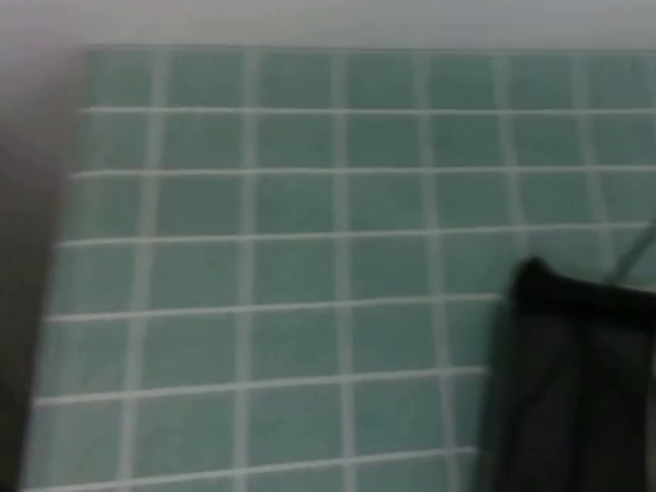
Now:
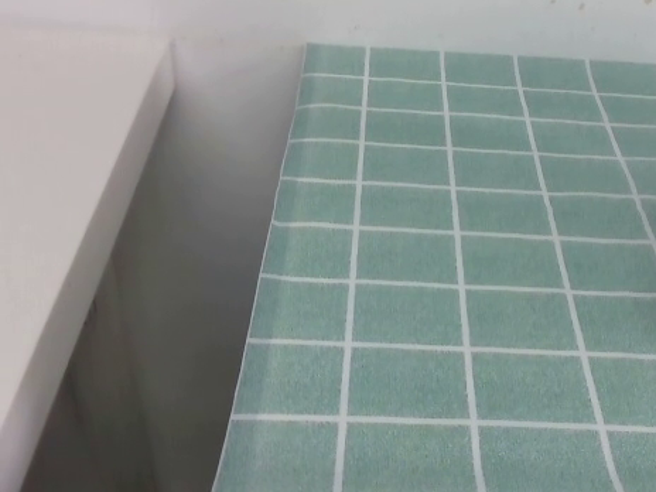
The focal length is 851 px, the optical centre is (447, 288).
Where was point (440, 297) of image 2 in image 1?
[218, 487]
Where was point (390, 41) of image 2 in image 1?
[186, 42]
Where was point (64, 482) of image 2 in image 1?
out of view
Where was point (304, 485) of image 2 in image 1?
out of view
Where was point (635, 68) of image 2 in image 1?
[470, 62]
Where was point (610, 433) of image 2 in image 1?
out of view
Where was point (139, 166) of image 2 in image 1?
out of view
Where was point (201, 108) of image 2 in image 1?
out of view
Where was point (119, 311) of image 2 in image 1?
out of view
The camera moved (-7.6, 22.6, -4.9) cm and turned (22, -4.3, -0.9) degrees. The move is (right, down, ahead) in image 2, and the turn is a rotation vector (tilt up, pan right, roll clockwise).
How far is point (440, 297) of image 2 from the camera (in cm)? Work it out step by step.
Match in image 1: (218, 487)
Lens distortion: small
Corrected for the turn = (218, 487) rotated by (-22, 4.3, 0.9) degrees = (244, 875)
Shift in y = 875 - 297 = 578 px
Pixels from centre = 875 - 288 = 587 px
Depth = (focal length × move down - pixels from centre × move ahead) / shift = (851 × 22.6 - 587 × (-4.9)) / 578 = (19232.6 - (-2876.3)) / 578 = 22108.9 / 578 = 38.3 cm
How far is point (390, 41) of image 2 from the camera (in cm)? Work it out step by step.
Match in image 1: (186, 42)
Lens distortion: small
Corrected for the turn = (186, 42) rotated by (-22, 4.3, 0.9) degrees = (264, 374)
Shift in y = 374 - 41 = 333 px
Pixels from centre = 374 - 288 = 86 px
Depth = (focal length × move down - pixels from centre × move ahead) / shift = (851 × 22.6 - 86 × (-4.9)) / 333 = (19232.6 - (-421.4)) / 333 = 19654 / 333 = 59.0 cm
